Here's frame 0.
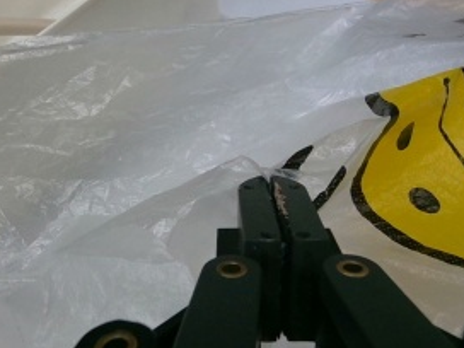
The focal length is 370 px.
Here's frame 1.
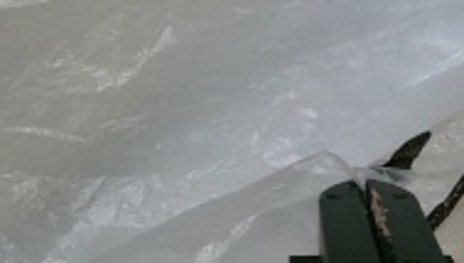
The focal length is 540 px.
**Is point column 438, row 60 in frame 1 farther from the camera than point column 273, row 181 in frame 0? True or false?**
True

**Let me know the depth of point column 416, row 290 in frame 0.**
About 0.18 m

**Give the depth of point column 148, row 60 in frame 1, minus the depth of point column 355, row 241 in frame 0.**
0.04 m

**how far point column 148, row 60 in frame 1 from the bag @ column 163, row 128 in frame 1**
About 0.03 m

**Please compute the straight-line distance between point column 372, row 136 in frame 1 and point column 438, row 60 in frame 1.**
About 0.05 m

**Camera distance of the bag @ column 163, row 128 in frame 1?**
About 0.24 m

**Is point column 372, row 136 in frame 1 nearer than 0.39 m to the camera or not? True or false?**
True

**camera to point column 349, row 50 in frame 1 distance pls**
About 0.24 m

